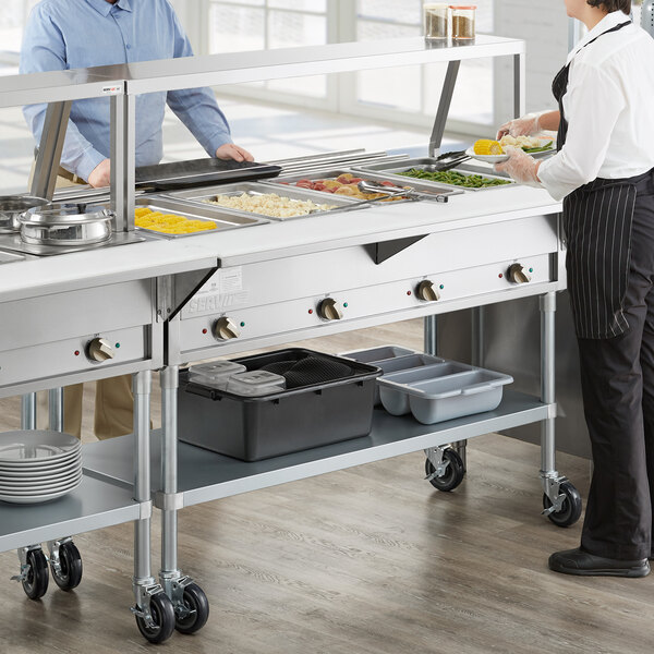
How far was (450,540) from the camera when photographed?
584 cm

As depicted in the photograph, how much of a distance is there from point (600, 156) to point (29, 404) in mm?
1566

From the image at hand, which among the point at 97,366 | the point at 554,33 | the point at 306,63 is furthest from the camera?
the point at 554,33

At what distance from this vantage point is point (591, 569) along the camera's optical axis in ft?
17.9

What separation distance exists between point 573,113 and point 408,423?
1.18 meters

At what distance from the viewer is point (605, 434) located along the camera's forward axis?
536 centimetres

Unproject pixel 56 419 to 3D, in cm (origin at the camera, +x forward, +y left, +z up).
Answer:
(551, 68, -23)

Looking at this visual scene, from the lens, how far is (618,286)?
5100 mm

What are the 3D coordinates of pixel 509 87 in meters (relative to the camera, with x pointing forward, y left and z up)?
(14.67, -1.22, 1.61)

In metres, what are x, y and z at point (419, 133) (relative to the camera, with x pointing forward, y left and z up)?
(15.80, -0.67, 1.40)

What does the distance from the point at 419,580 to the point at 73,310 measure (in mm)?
1452

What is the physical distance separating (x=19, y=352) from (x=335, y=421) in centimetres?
134

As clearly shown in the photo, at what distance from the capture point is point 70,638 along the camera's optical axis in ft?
16.1

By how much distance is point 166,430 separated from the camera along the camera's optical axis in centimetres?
474

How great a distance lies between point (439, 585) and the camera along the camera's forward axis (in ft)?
17.6

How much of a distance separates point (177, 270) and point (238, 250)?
228 mm

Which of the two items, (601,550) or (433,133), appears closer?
(601,550)

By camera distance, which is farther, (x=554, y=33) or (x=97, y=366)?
(x=554, y=33)

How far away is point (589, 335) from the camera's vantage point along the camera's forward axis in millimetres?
5198

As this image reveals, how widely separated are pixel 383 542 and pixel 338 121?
11.1m

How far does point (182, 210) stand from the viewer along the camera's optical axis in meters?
5.27

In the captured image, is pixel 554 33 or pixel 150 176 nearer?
pixel 150 176

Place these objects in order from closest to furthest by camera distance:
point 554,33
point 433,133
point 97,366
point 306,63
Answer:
point 97,366, point 306,63, point 433,133, point 554,33
